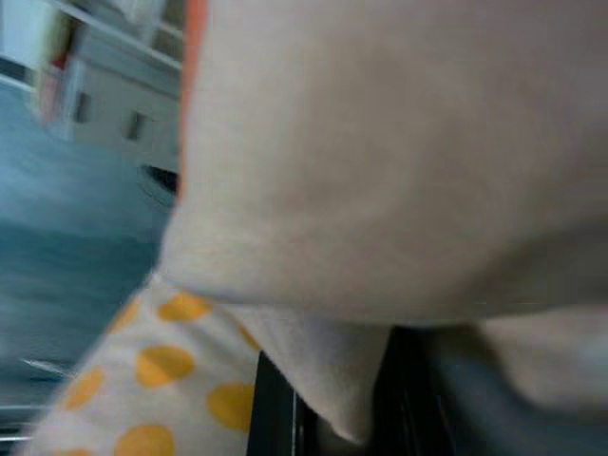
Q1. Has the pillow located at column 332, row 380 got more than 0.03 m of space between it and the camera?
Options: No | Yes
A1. Yes

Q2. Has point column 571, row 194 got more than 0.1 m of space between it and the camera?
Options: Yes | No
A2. No

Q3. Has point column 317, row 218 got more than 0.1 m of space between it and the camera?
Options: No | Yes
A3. No

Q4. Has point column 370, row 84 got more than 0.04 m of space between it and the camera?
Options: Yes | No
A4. Yes

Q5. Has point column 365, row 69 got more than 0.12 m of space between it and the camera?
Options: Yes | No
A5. No

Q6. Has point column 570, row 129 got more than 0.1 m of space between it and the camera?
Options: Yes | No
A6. No

